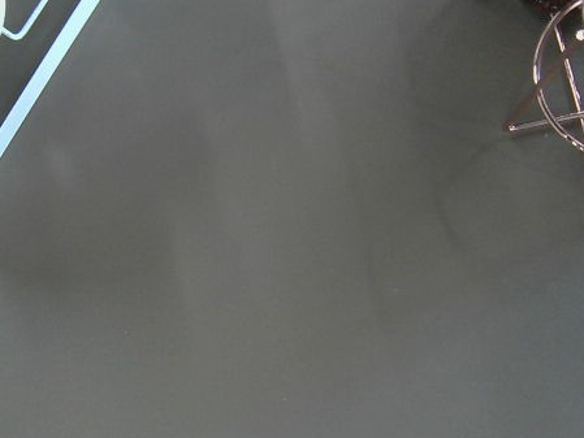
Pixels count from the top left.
(1) Guess how far point column 507, row 304 is from the lens.
1) 18 centimetres 2) 34 centimetres
Solution: 2
(2) Checking: how far is point column 146, row 330 from point column 163, row 289?
1) 4 centimetres 2) 3 centimetres
Solution: 2
(3) What's the depth to point column 565, row 342?
1) 47 centimetres 2) 24 centimetres 3) 33 centimetres
Solution: 3
(4) Please compute the straight-line distance between point column 256, row 265 and point column 549, row 30.
1) 12 centimetres 2) 21 centimetres
Solution: 2
